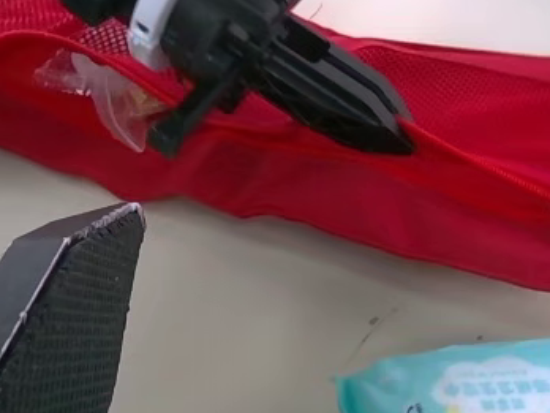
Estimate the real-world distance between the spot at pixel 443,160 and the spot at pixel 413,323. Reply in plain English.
Best guess: 2.7 in.
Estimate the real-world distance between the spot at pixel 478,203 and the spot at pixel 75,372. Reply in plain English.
Best guess: 8.0 in.
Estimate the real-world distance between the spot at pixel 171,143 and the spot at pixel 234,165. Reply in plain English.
Best guess: 1.7 in.
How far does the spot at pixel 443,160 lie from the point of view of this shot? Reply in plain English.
9.8 in, roughly.
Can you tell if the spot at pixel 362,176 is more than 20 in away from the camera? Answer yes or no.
No.
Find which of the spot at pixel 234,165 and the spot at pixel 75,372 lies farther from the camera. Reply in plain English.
It's the spot at pixel 234,165.
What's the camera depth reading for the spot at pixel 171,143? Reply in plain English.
Looks like 9.2 in.
